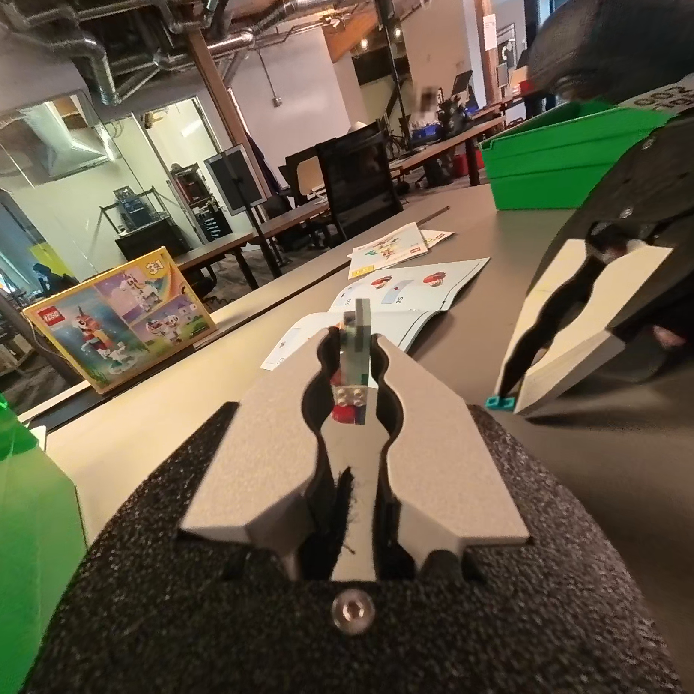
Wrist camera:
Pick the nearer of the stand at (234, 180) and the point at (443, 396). point at (443, 396)
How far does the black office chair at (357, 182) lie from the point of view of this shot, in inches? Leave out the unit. 86.4
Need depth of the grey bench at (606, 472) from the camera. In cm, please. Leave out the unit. 15.7
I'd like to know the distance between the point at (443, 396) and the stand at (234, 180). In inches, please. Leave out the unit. 89.8
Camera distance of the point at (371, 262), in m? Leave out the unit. 0.577
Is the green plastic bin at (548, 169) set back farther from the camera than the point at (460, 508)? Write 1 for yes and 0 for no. 1
